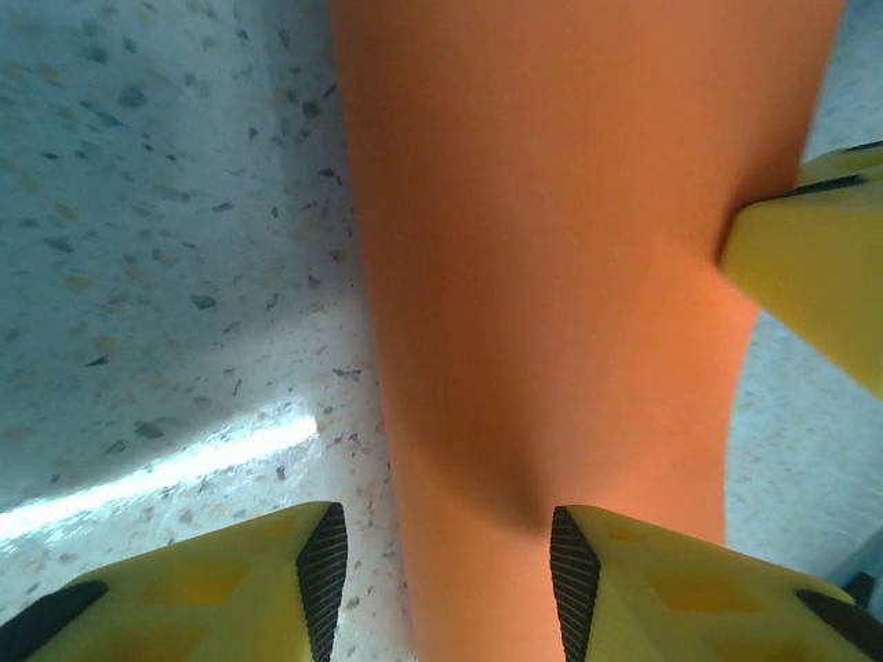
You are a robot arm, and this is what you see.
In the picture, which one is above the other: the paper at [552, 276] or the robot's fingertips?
the paper at [552, 276]
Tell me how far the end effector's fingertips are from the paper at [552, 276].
about 46 millimetres
